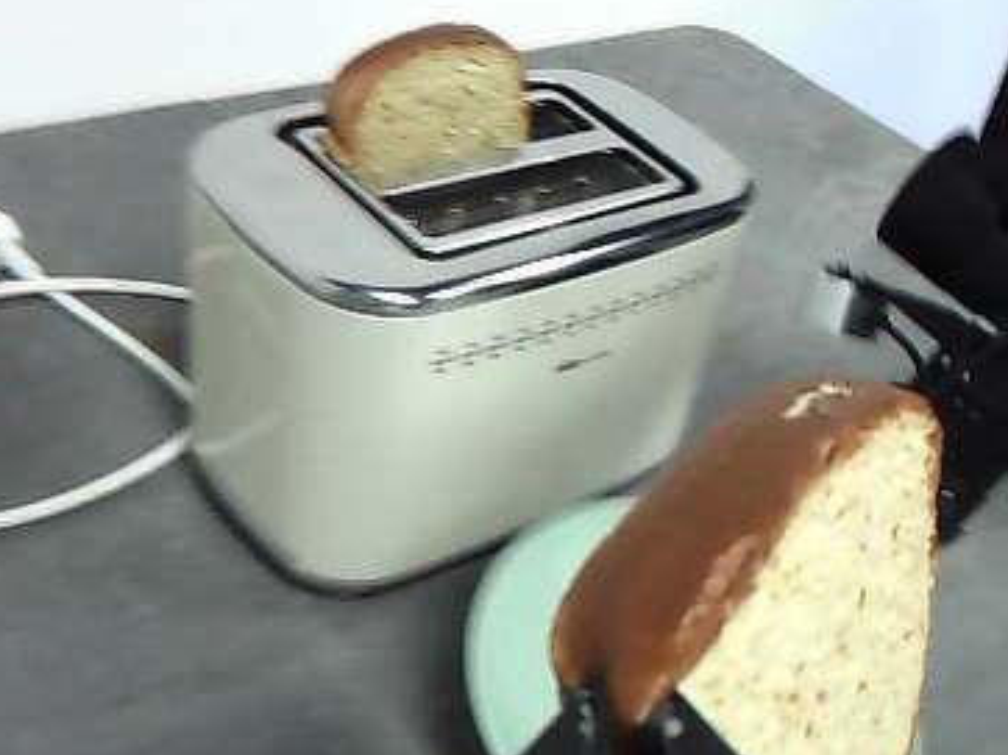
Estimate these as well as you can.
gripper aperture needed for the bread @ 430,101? 61 mm.
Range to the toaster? 510 mm.
